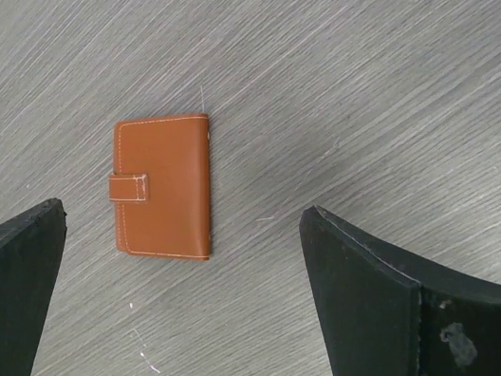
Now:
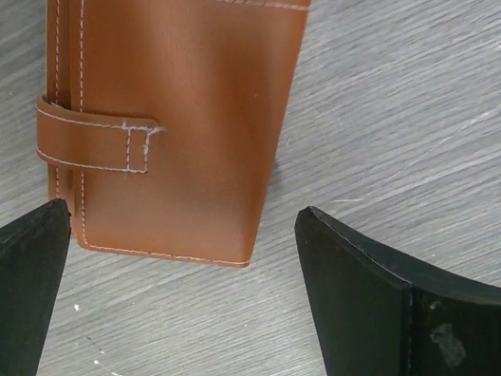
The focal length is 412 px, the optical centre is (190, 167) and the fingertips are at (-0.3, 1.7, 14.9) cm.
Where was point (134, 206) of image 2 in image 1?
[145, 221]
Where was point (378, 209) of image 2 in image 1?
[286, 223]
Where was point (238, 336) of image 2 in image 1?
[224, 335]
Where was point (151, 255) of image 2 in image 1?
[157, 255]
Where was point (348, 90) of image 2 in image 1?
[244, 153]
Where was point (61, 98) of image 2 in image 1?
[118, 173]
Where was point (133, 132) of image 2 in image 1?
[138, 180]
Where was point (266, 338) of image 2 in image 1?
[242, 339]
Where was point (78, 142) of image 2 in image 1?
[119, 188]
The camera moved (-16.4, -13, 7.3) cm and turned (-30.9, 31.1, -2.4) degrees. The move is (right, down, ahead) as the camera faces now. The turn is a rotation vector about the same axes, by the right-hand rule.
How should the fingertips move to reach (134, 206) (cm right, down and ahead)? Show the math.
Same point in image 1: (145, 221)
Lens distortion: small
With the camera's turn undone = (145, 221) rotated by (30.9, -31.1, 2.4) degrees = (-148, -45)
Disparity in x = -148 - 134 = -282 px
Pixels from centre = -148 - 190 = -338 px
Depth = (focal length * move right - pixels from centre * move ahead) / disparity = (412 * (-16.4) - (-338) * 7.3) / (-282) = (-6756.8 - (-2467.4)) / (-282) = -4289.4 / (-282) = 15.2 cm
Right of the camera = (x - centre x) * depth / focal length = (134 - 190) * 15.2 / 412 = -2.1 cm
Down from the camera = (y - centre y) * depth / focal length = (206 - 167) * 15.2 / 412 = 1.4 cm
From the fingertips = (right, down, depth) - fingertips = (-2.1, 1.4, 15.2) - (-0.3, 1.7, 14.9) = (-1.8, -0.3, 0.3) cm
Between the fingers? yes
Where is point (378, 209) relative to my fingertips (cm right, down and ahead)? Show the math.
Same point in image 1: (286, 223)
Lens distortion: small
With the camera's turn undone = (286, 223) rotated by (30.9, -31.1, 2.4) degrees = (51, -18)
Disparity in x = 51 - 378 = -327 px
Pixels from centre = 51 - 190 = -139 px
Depth = (focal length * move right - pixels from centre * move ahead) / disparity = (412 * (-16.4) - (-139) * 7.3) / (-327) = (-6756.8 - (-1014.7)) / (-327) = -5742.1 / (-327) = 17.6 cm
Right of the camera = (x - centre x) * depth / focal length = (378 - 190) * 17.6 / 412 = 8.0 cm
Down from the camera = (y - centre y) * depth / focal length = (209 - 167) * 17.6 / 412 = 1.8 cm
From the fingertips = (right, down, depth) - fingertips = (8.0, 1.8, 17.6) - (-0.3, 1.7, 14.9) = (8.3, 0.1, 2.7) cm
Between the fingers? no
